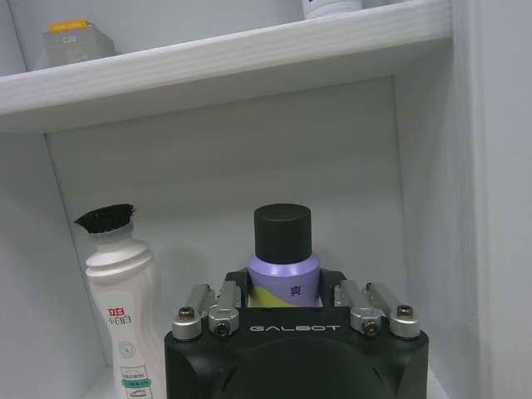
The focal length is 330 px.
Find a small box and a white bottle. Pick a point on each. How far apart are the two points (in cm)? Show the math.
Small box: pixel (71, 37), depth: about 20.1 cm
White bottle: pixel (123, 303), depth: about 19.1 cm
Difference in the image plane: about 16.6 cm
Depth difference = 20.1 - 19.1 = 1.0 cm
Straight-line distance = sqrt(difference in the image plane^2 + depth difference^2) = sqrt(16.6^2 + 1.0^2) = 16.6 cm
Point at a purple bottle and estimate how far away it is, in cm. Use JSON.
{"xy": [284, 278], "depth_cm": 18.8}
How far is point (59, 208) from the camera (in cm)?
25.6
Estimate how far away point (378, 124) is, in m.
0.23
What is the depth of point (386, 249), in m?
0.25
